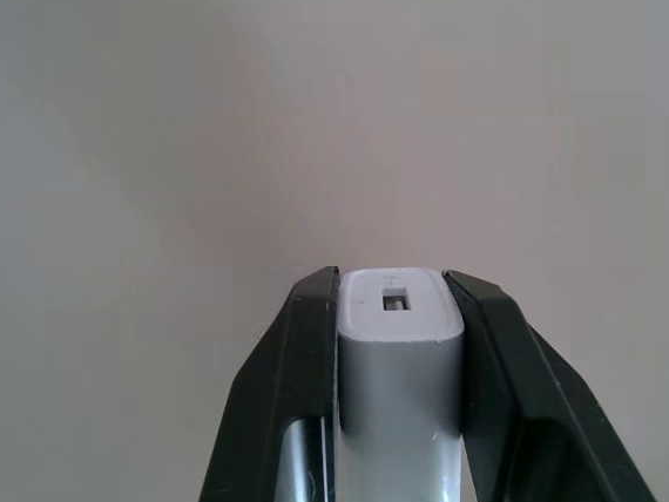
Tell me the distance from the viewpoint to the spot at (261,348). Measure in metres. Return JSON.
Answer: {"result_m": 0.07}
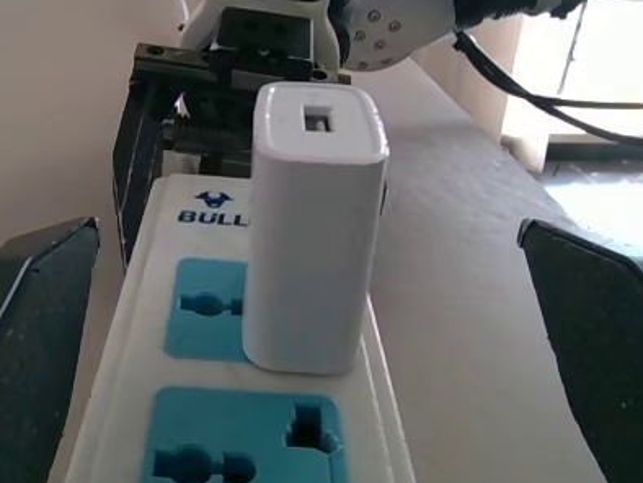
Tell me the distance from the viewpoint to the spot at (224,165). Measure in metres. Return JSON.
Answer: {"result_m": 0.26}
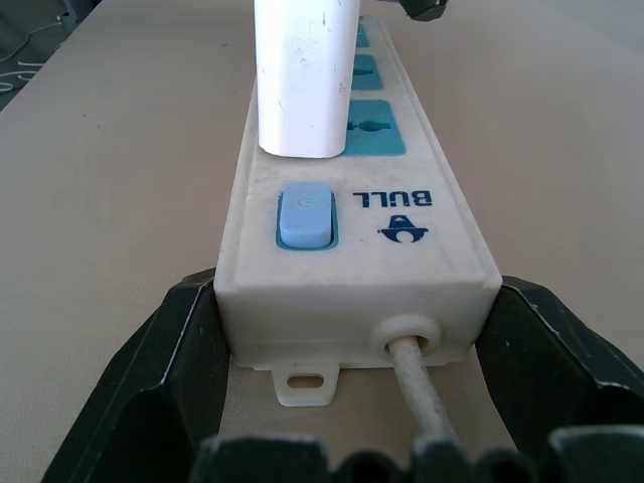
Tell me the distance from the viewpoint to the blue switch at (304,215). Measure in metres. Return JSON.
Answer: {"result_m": 0.08}
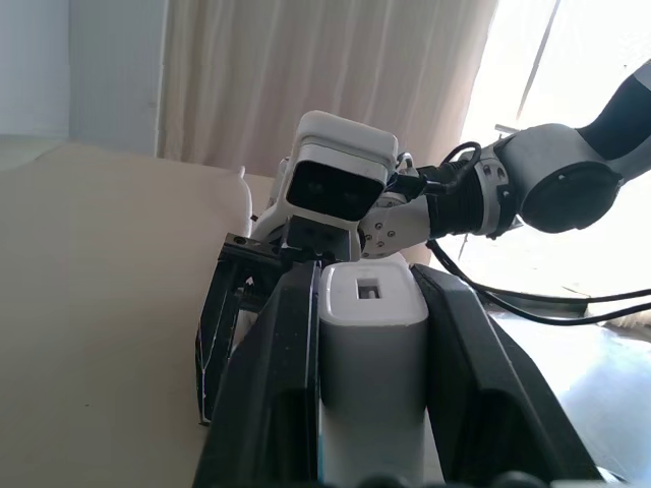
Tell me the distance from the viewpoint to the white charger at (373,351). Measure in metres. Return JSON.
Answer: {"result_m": 0.08}
